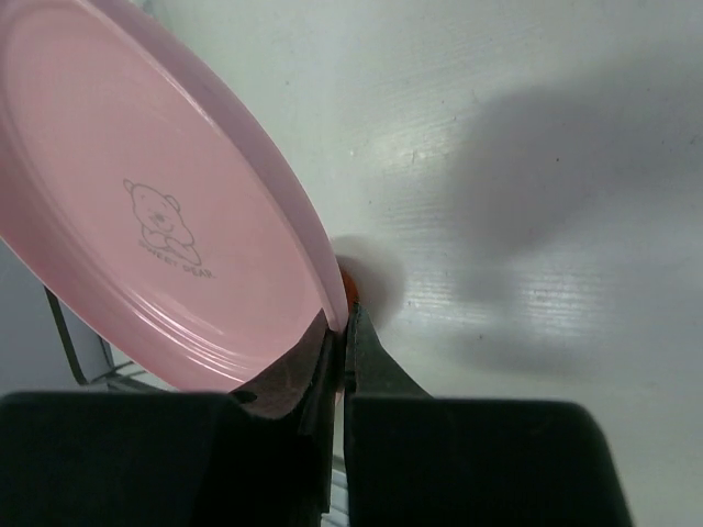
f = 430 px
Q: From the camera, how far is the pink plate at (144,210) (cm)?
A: Its depth is about 17 cm.
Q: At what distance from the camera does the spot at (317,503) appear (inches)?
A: Roughly 3 in.
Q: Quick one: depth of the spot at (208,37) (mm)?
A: Around 423 mm.
